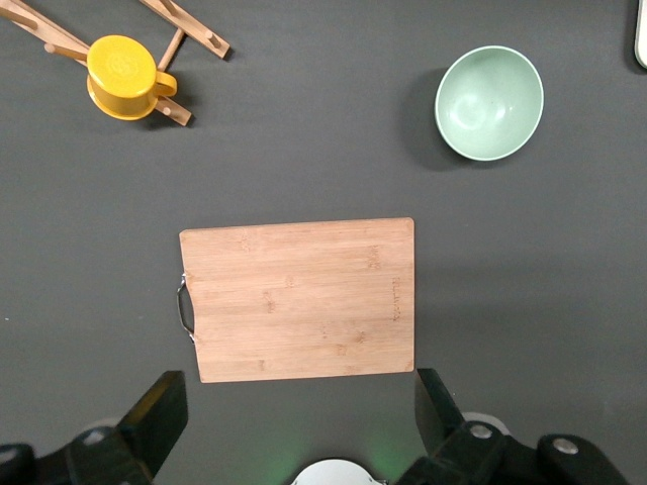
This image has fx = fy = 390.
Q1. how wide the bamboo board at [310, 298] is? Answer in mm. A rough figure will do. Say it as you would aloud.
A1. three hundred twenty-four millimetres

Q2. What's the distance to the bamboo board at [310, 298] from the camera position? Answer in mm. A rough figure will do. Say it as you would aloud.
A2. five hundred seventy-four millimetres

